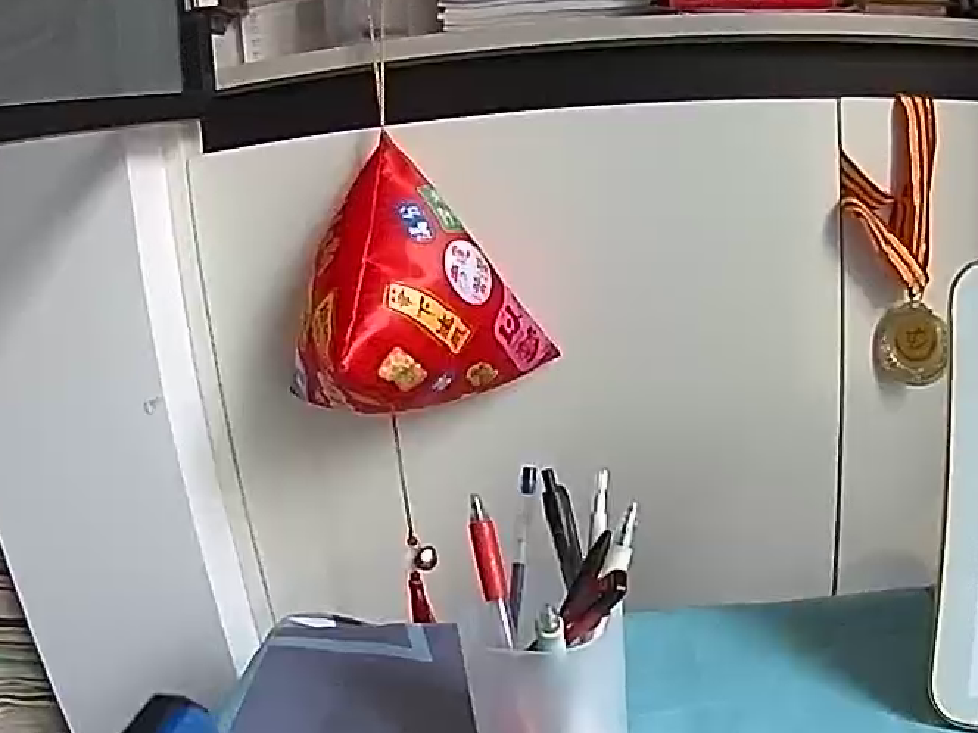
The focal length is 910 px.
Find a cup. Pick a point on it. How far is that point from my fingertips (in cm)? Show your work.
Where the fingertips would meet: pixel (607, 681), depth ≈ 13.1 cm
Cup: pixel (547, 716), depth ≈ 37.1 cm
Forward = object depth - fingertip depth = 37.1 - 13.1 = 24.0 cm
Right of the fingertips ≈ -2.6 cm
Down from the fingertips ≈ 8.0 cm
Distance = √(forward² + right² + down²) = √(24.0² + (-2.6)² + 8.0²) = 25.4 cm
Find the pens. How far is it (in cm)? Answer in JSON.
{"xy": [566, 551], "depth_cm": 40.9}
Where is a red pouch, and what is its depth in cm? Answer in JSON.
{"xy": [414, 311], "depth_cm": 56.7}
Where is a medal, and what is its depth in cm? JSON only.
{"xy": [910, 340], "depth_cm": 69.5}
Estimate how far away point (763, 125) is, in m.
0.649
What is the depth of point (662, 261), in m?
0.686
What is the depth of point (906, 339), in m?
0.696
